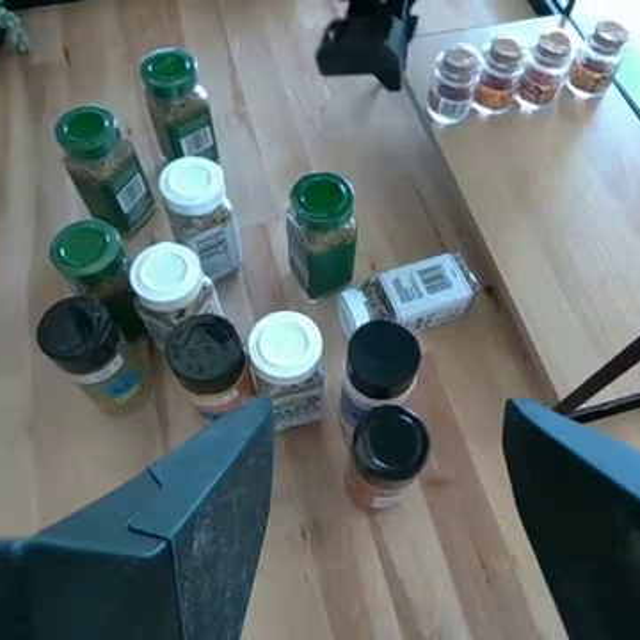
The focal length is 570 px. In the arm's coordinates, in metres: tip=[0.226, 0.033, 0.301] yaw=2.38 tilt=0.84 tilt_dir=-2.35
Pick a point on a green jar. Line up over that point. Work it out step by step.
Green jar: at (88, 249)
Spot straight below the gripper: (341, 563)
Error right in the image ≈ -0.169 m
Error up in the image ≈ 0.179 m
Image right, in the arm's axes = (cos(yaw), sin(yaw)) = (cos(2.38), sin(2.38)) = (-0.724, 0.690)
Image up, in the arm's axes = (-sin(yaw), cos(yaw)) = (-0.690, -0.724)
Move = error right × image right + error up × image up = -0.169 × (-0.724, 0.690) + 0.179 × (-0.690, -0.724) = (-0.001, -0.246) m
Goal = tip + move = (0.226, 0.033) + (-0.001, -0.246) = (0.225, -0.213) m
Distance to move = √((-0.001)² + (-0.246)²) = 0.246 m
Already lined up (within 0.02 m)? 0.246 ≥ 0.02, so no
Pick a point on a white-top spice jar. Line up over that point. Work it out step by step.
White-top spice jar: at (191, 184)
Spot straight below the gripper: (341, 563)
Error right in the image ≈ -0.108 m
Error up in the image ≈ 0.235 m
Image right, in the arm's axes = (cos(yaw), sin(yaw)) = (cos(2.38), sin(2.38)) = (-0.724, 0.690)
Image up, in the arm's axes = (-sin(yaw), cos(yaw)) = (-0.690, -0.724)
Move = error right × image right + error up × image up = -0.108 × (-0.724, 0.690) + 0.235 × (-0.690, -0.724) = (-0.084, -0.245) m
Goal = tip + move = (0.226, 0.033) + (-0.084, -0.245) = (0.142, -0.212) m
Distance to move = √((-0.084)² + (-0.245)²) = 0.259 m
Already lined up (within 0.02 m)? 0.259 ≥ 0.02, so no
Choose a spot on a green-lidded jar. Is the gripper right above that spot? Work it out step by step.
Green-lidded jar: at (104, 168)
Spot straight below the gripper: (341, 563)
Error right in the image ≈ -0.185 m
Error up in the image ≈ 0.270 m
Image right, in the arm's axes = (cos(yaw), sin(yaw)) = (cos(2.38), sin(2.38)) = (-0.724, 0.690)
Image up, in the arm's axes = (-sin(yaw), cos(yaw)) = (-0.690, -0.724)
Move = error right × image right + error up × image up = -0.185 × (-0.724, 0.690) + 0.270 × (-0.690, -0.724) = (-0.052, -0.323) m
Goal = tip + move = (0.226, 0.033) + (-0.052, -0.323) = (0.174, -0.290) m
Distance to move = √((-0.052)² + (-0.323)²) = 0.327 m
Lined up (within 0.02 m)? 0.327 ≥ 0.02, so no
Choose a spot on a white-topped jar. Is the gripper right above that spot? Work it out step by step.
White-topped jar: at (175, 290)
Spot straight below the gripper: (341, 563)
Error right in the image ≈ -0.108 m
Error up in the image ≈ 0.148 m
Image right, in the arm's axes = (cos(yaw), sin(yaw)) = (cos(2.38), sin(2.38)) = (-0.724, 0.690)
Image up, in the arm's axes = (-sin(yaw), cos(yaw)) = (-0.690, -0.724)
Move = error right × image right + error up × image up = -0.108 × (-0.724, 0.690) + 0.148 × (-0.690, -0.724) = (-0.024, -0.182) m
Goal = tip + move = (0.226, 0.033) + (-0.024, -0.182) = (0.202, -0.149) m
Distance to move = √((-0.024)² + (-0.182)²) = 0.184 m
Lined up (within 0.02 m)? 0.184 ≥ 0.02, so no
